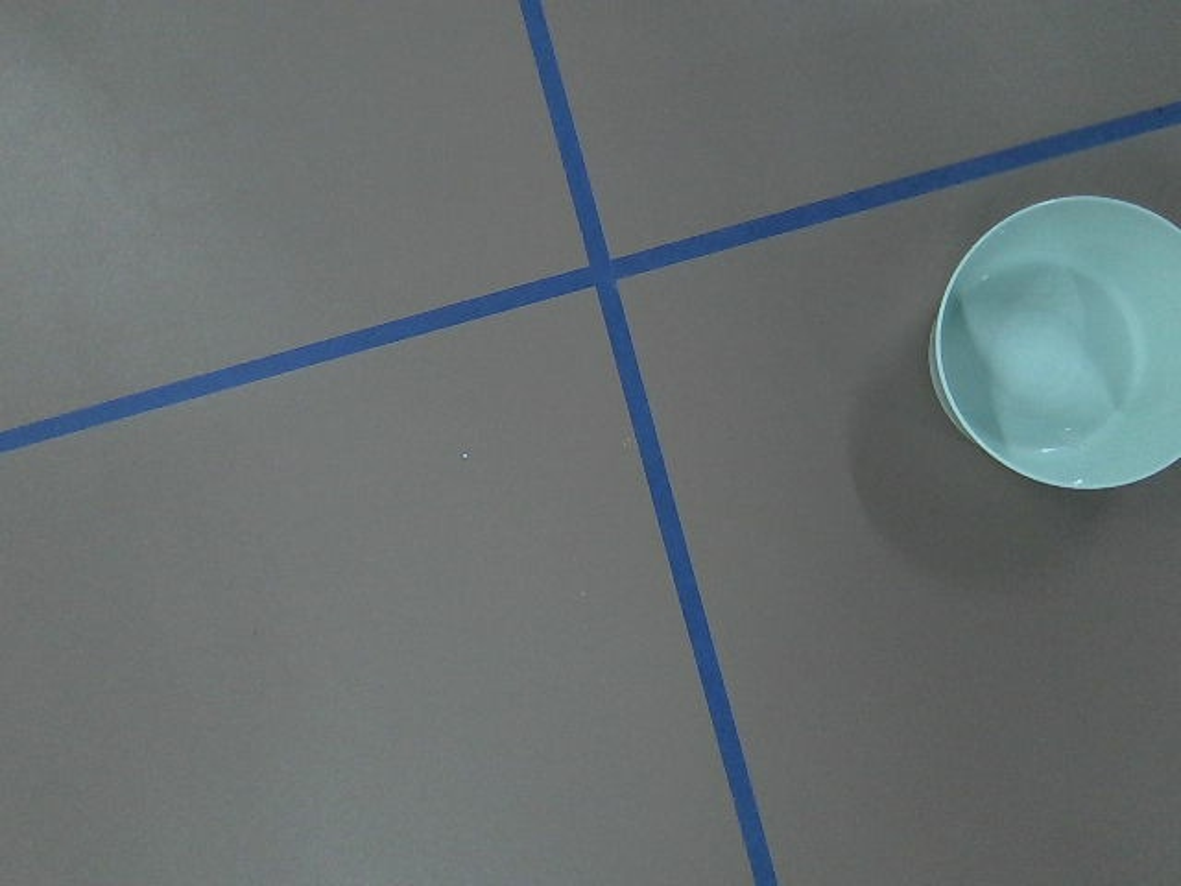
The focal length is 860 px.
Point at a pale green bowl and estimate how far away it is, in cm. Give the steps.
Pixel: (1056, 336)
Edges: (1055, 200), (1055, 484)
Size in pixels = 484 - 200 = 284 px
Physical size ≈ 12.5 cm
Depth = focal length × physical size / size in pixels = 860 × 12.5 / 284 = 37.9 cm
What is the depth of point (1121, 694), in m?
0.396
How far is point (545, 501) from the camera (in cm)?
41.4
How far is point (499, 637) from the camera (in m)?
0.415
